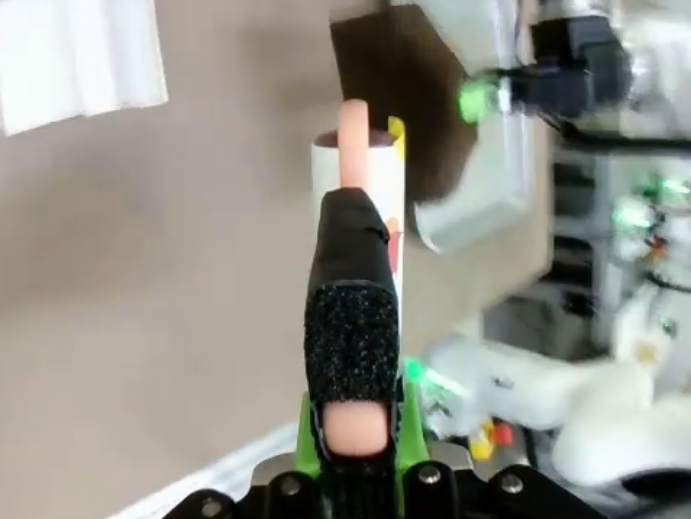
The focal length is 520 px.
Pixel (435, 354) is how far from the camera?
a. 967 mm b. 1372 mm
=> a
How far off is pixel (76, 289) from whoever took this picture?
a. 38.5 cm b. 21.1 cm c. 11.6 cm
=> a
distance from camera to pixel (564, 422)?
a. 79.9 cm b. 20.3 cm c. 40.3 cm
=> a
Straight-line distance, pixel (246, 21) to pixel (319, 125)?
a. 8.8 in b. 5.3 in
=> b
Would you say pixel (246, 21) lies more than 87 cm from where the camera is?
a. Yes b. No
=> b
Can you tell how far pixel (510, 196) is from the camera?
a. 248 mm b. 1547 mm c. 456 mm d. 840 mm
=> d
